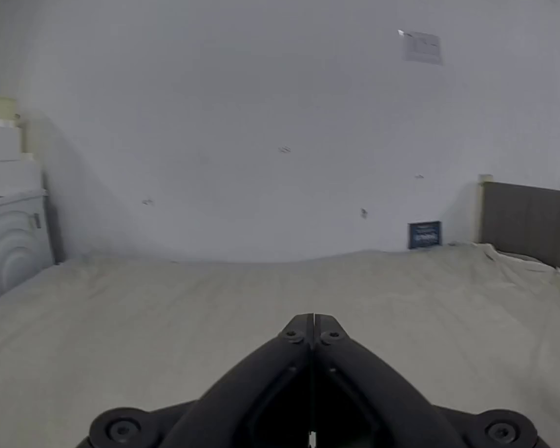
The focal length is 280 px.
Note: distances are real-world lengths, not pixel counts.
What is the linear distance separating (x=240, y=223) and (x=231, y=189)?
0.151 m

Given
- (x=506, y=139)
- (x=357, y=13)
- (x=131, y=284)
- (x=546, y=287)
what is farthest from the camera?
(x=506, y=139)

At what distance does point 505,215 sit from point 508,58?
3.128ft

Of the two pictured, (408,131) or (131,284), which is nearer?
(131,284)

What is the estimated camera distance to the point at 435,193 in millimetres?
1153

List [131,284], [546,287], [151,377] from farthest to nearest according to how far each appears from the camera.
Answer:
[131,284], [546,287], [151,377]

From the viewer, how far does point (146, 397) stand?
0.419 m

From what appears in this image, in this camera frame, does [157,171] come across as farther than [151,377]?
Yes

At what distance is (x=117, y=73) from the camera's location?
1.071m

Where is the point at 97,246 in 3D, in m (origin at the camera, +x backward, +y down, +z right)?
(-1.253, 0.137, -0.951)

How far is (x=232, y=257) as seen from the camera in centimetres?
123.3

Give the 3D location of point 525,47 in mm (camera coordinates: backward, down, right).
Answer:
(-943, -1022, 1427)

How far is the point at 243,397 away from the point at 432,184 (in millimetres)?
1316

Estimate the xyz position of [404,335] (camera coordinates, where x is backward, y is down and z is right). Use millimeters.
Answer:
(-573, 268, 282)

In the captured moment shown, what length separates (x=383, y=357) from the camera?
1.675 feet

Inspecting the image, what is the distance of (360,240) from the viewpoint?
120.3 cm

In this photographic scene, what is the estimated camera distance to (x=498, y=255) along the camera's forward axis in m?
0.834

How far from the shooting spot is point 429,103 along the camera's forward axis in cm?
106.6

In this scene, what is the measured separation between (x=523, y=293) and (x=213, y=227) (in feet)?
3.928

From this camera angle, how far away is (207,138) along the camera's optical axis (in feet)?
3.715

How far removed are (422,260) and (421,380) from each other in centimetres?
65.9

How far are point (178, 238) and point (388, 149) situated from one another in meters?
1.027
